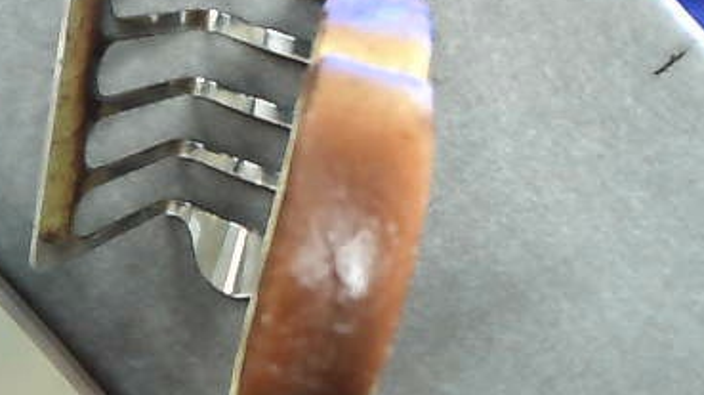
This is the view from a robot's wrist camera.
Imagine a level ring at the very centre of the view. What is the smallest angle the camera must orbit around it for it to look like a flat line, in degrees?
70°.
